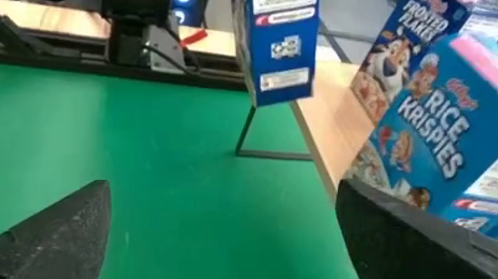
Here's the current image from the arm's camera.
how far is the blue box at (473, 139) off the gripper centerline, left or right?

Roughly 5 inches to the right.

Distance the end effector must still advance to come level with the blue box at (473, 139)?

Approximately 3 inches.

